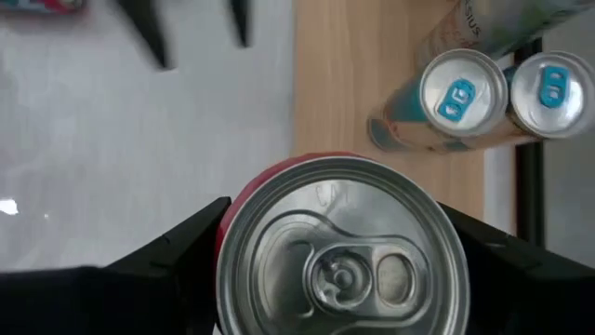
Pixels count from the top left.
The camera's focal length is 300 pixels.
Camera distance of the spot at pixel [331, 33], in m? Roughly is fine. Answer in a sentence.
The z-distance from the camera to the spot at pixel [331, 33] is 0.32 m.
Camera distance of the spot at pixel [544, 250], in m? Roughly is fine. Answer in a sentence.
The z-distance from the camera to the spot at pixel [544, 250] is 0.07 m.
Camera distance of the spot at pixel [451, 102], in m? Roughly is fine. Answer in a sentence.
The z-distance from the camera to the spot at pixel [451, 102] is 0.18 m.
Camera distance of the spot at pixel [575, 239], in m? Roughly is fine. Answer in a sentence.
The z-distance from the camera to the spot at pixel [575, 239] is 0.35 m.
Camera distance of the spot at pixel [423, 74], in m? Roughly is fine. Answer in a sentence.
The z-distance from the camera to the spot at pixel [423, 74] is 0.18 m.
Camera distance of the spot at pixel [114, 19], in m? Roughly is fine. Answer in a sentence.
The z-distance from the camera to the spot at pixel [114, 19] is 0.37 m.
